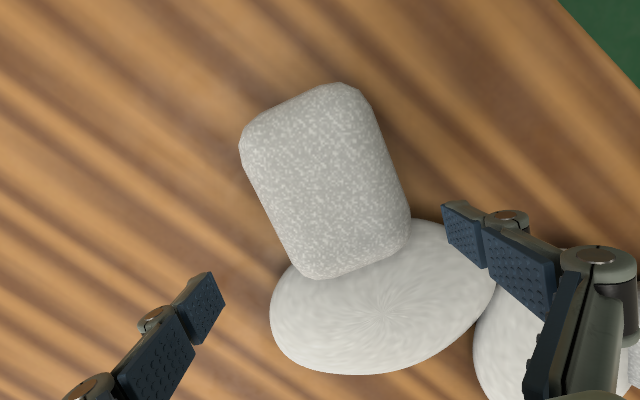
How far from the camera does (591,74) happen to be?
0.631ft

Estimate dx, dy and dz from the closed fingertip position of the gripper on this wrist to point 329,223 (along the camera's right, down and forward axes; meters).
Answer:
(0.001, -0.020, 0.001)

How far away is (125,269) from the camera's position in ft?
0.760

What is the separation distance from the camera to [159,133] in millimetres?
205

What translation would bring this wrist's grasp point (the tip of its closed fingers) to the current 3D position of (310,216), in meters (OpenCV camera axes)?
(-0.010, -0.024, 0.000)

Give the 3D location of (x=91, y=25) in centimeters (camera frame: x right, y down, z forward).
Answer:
(-15.2, -11.6, 18.8)

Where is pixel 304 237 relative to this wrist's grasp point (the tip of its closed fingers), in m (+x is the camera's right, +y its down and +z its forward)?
(-0.014, -0.011, 0.004)

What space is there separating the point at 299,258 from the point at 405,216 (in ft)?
0.233

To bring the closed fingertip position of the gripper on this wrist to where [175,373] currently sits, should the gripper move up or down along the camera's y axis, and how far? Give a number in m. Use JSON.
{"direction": "down", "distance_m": 0.041}

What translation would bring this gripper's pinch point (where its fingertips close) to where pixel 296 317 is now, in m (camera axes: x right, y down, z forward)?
(-0.022, 0.053, 0.040)

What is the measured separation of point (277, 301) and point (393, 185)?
12.1 cm

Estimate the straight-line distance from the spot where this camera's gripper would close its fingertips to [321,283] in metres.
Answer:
0.041

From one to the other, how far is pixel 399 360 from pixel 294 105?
0.658 feet

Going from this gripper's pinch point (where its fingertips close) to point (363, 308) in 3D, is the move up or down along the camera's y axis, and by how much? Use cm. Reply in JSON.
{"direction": "down", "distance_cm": 4.3}

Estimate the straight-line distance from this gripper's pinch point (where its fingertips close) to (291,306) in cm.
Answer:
6.5

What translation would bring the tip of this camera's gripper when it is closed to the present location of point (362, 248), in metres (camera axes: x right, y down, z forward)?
(0.021, -0.004, 0.005)

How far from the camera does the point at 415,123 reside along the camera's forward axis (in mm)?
201

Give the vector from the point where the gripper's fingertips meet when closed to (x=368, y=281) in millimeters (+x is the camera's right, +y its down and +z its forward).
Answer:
(29, 23, 28)

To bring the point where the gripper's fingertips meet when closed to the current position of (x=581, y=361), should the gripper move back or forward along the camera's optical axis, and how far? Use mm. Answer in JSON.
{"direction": "back", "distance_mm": 105}

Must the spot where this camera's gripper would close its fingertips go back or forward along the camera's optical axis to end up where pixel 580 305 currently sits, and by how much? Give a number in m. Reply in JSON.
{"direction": "back", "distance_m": 0.098}
